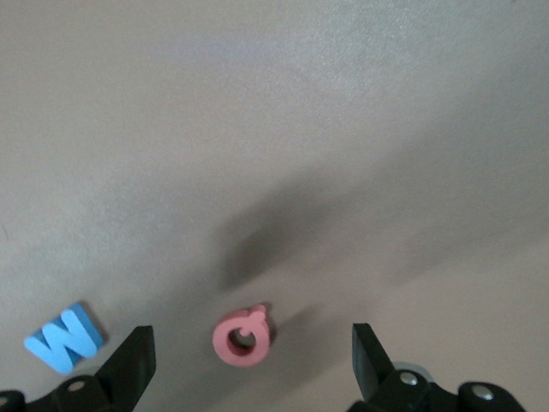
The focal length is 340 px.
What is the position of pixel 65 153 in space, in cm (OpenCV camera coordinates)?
(-11.3, -2.9, 18.0)

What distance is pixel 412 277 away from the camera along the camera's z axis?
0.192 m

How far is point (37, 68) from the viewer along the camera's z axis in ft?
0.561

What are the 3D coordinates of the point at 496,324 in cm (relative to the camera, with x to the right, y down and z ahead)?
(13.2, 7.1, 19.7)

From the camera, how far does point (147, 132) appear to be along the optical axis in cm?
17.7

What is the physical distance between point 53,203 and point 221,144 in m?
0.100

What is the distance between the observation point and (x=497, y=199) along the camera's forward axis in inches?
7.15

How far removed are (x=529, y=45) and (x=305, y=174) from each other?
128mm

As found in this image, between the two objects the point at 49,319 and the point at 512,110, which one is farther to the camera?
the point at 49,319

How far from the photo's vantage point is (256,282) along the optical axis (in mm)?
194

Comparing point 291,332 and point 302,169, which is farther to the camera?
point 291,332

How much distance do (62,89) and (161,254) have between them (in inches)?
3.96

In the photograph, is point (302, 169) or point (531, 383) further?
point (531, 383)

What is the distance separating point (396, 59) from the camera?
0.550 ft

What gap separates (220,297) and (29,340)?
0.114m

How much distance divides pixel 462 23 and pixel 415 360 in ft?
0.618

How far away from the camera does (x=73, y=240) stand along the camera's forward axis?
19.0cm

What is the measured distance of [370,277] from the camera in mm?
192

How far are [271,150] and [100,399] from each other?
128mm

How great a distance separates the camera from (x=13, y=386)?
0.691 feet

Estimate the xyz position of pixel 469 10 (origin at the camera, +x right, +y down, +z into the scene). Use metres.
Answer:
(0.096, -0.096, 0.163)
